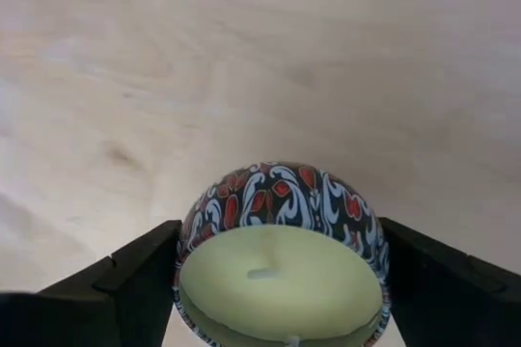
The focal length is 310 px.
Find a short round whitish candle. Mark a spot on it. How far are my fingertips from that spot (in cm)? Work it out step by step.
Where the fingertips would meet: pixel (275, 229), depth: about 10.9 cm
Short round whitish candle: pixel (283, 266), depth: about 8.0 cm
Forward = object depth - fingertip depth = 8.0 - 10.9 = -2.9 cm
Right of the fingertips: about -0.1 cm
Down from the fingertips: about 0.5 cm
Straight-line distance = sqrt(forward^2 + right^2 + down^2) = sqrt((-2.9)^2 + (-0.1)^2 + 0.5^2) = 2.9 cm
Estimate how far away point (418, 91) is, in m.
0.103
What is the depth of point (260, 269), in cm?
8.2
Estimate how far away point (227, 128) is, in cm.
13.2
